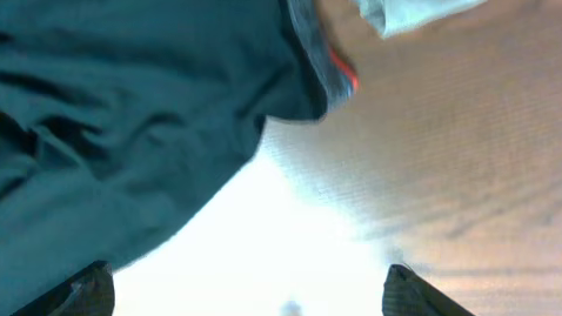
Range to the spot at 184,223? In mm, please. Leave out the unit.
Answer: 346
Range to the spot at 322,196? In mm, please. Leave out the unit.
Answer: 336
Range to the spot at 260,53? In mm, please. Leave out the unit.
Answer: 283
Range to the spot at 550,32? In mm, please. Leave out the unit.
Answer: 287
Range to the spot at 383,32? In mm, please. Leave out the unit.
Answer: 276
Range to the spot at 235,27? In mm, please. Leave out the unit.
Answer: 279
